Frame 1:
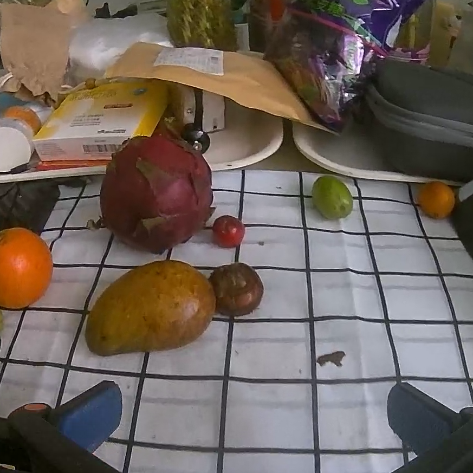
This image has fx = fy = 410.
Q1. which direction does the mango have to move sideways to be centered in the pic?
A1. right

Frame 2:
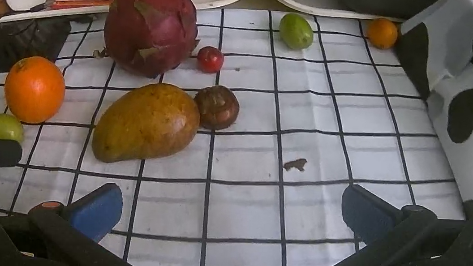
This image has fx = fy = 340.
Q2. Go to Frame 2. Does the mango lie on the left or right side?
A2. left

